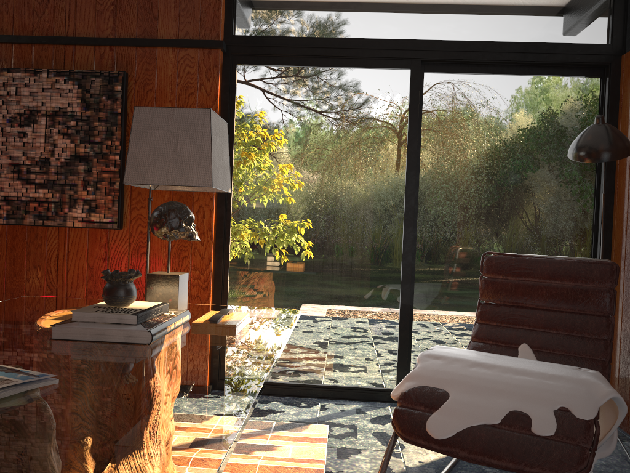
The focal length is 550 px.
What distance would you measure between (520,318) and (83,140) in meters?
2.45

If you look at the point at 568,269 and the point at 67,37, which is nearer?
the point at 568,269

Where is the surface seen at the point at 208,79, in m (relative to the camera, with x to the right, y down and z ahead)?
(-0.59, -0.87, 3.02)

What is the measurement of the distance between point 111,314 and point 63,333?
0.43ft

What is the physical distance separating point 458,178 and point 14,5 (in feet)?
8.82

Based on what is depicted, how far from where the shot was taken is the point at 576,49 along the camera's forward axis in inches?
117

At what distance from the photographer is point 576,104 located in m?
3.04

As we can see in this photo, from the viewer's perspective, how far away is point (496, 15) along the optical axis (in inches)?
119

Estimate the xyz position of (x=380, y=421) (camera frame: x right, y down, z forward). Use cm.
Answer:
(33, 94, 276)

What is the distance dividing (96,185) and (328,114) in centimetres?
134

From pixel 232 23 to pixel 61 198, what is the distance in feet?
4.47

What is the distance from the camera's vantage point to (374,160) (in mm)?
3064

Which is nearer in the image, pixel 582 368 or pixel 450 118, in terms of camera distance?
pixel 582 368

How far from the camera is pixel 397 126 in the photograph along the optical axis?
3054 mm

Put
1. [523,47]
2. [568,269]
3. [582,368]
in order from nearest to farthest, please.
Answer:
[582,368] → [568,269] → [523,47]

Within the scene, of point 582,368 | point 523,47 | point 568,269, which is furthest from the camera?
point 523,47

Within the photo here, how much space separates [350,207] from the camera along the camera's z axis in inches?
121

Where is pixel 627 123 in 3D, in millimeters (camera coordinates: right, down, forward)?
(1646, -595, 2876)

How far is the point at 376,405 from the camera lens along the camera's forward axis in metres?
3.01

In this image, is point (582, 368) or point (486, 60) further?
point (486, 60)

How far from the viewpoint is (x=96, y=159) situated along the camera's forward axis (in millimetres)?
3000

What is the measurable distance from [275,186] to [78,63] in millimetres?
1301

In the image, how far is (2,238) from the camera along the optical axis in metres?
3.11
